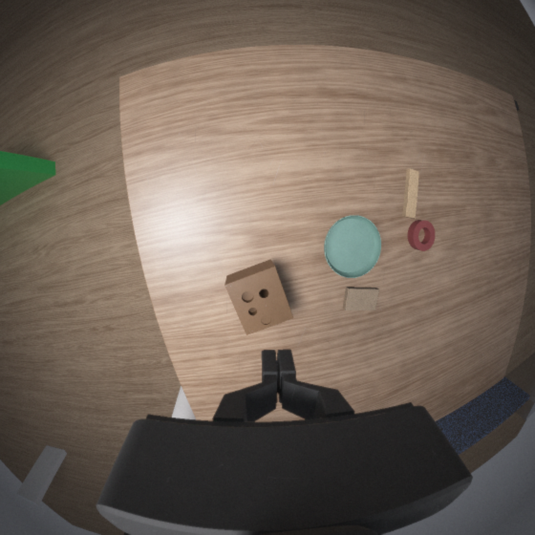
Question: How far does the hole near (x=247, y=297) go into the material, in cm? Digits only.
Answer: 1

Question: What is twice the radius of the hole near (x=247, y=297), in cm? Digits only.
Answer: 2

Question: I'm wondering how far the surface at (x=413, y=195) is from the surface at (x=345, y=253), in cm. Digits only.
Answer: 18

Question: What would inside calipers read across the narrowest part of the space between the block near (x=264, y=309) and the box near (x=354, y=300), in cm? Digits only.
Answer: 10

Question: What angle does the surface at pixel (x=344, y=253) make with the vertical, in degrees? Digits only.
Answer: 90

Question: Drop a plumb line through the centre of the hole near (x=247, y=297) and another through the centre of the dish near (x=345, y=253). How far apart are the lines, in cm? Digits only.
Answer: 19

